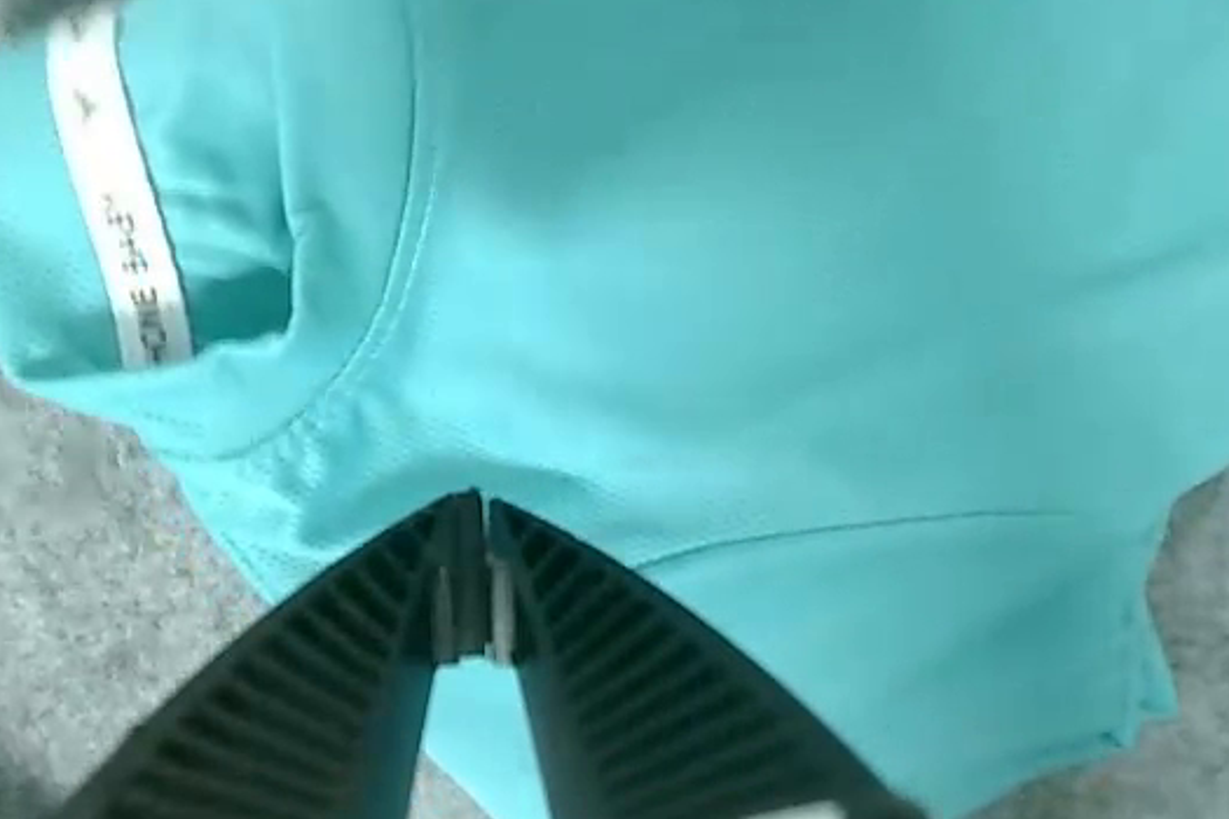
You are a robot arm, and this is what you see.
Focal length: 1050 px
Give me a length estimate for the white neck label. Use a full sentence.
Judging from the image, the white neck label is about 51 millimetres long.
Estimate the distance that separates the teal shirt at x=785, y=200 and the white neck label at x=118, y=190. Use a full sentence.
The teal shirt and the white neck label sit about 98 millimetres from each other.
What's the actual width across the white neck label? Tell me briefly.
The white neck label measures 11 millimetres across.
